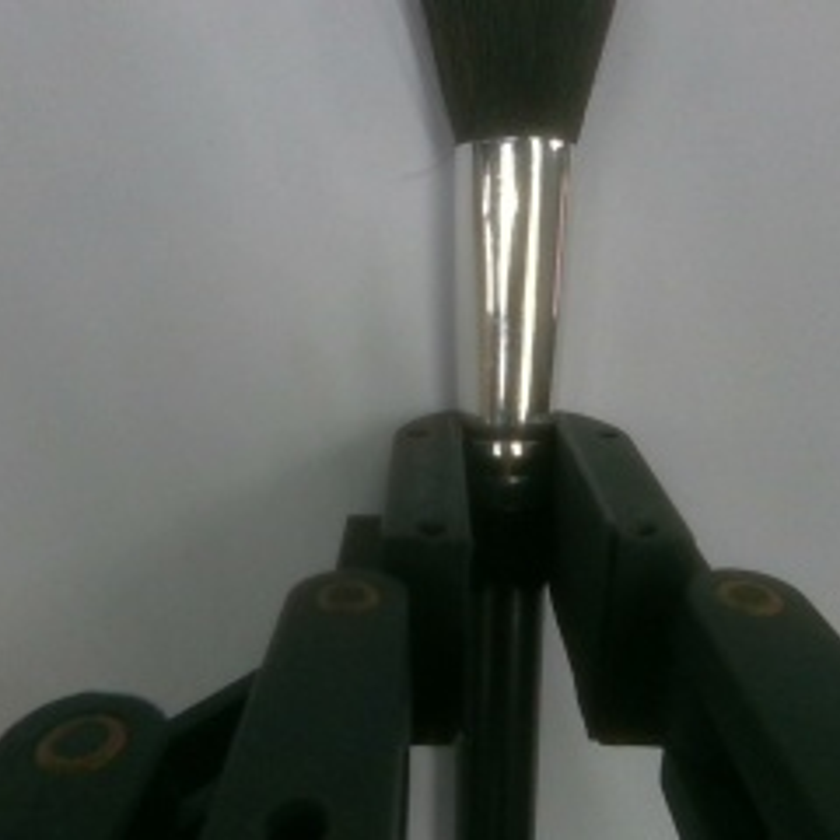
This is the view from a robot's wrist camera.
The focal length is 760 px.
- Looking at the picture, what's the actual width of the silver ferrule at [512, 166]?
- 0.011 meters
